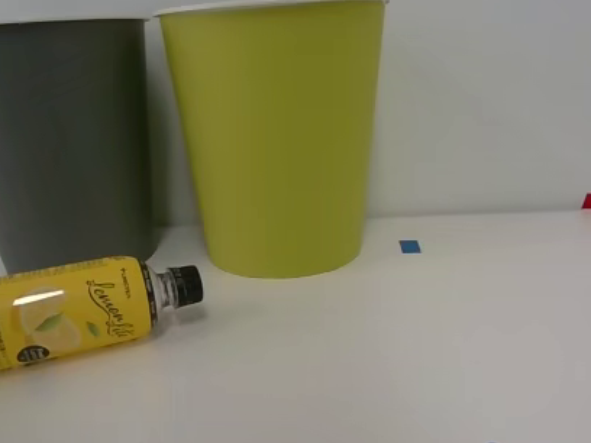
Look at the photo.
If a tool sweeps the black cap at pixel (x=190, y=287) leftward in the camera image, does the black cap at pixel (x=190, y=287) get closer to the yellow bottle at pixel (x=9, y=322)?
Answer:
yes
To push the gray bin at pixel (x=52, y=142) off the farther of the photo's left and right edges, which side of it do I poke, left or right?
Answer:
left
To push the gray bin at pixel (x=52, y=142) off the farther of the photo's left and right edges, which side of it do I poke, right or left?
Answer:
left
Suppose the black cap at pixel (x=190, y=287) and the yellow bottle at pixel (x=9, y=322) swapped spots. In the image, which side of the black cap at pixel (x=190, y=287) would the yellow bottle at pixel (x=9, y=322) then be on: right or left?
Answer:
right
